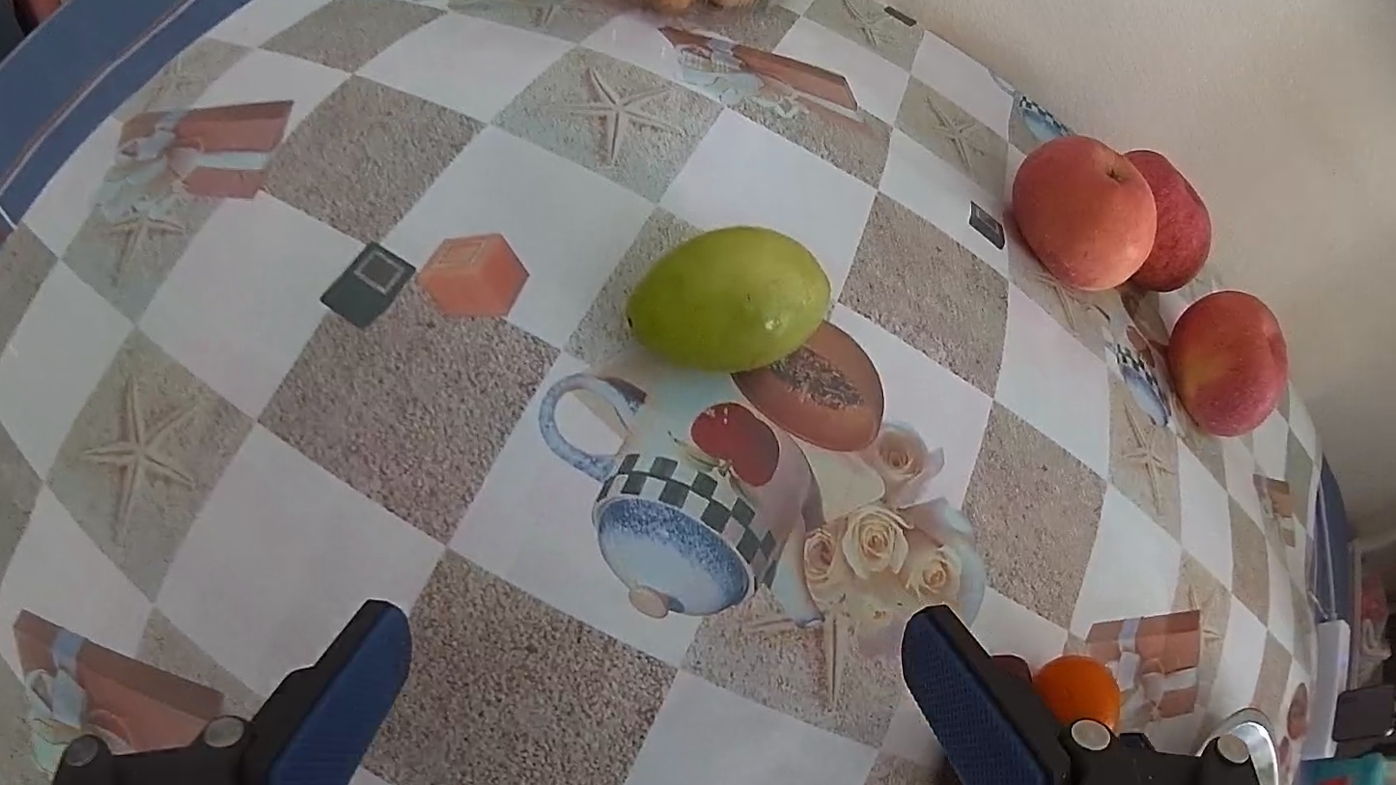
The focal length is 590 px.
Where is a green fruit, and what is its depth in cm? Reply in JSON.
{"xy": [735, 298], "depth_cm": 14.3}
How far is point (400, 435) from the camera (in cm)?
15.0
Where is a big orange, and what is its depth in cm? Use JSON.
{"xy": [1077, 686], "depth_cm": 13.5}
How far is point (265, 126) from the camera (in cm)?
16.8
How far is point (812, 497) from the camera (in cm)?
16.8
